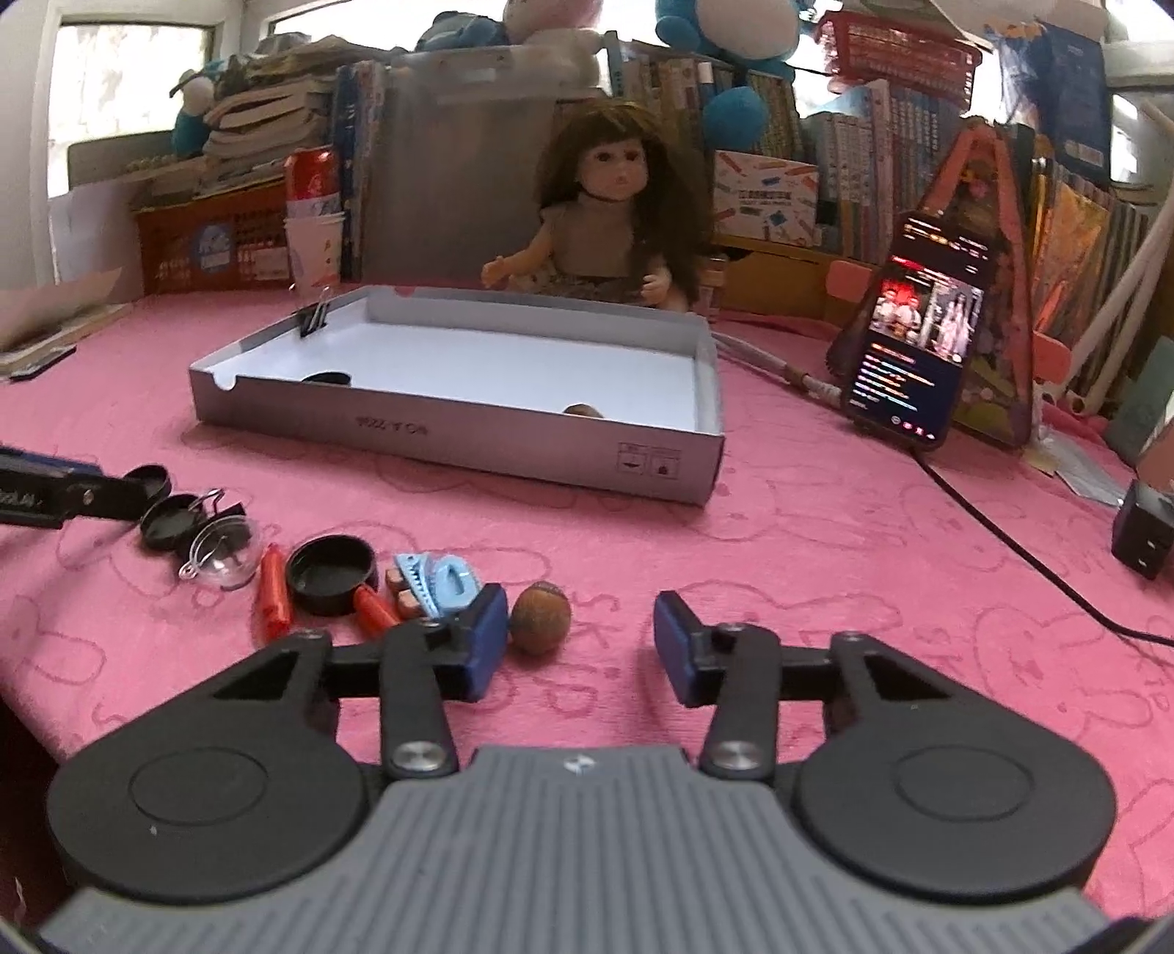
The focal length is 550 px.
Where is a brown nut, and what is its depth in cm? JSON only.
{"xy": [539, 616], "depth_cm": 16.4}
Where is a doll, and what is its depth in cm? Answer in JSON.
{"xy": [609, 220], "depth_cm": 49.6}
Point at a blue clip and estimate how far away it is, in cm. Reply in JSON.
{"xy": [438, 579], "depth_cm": 17.3}
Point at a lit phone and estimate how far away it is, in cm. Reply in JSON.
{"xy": [916, 329], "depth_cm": 31.6}
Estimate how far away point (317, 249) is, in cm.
55.8
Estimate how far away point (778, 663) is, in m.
0.082
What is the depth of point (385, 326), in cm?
45.3
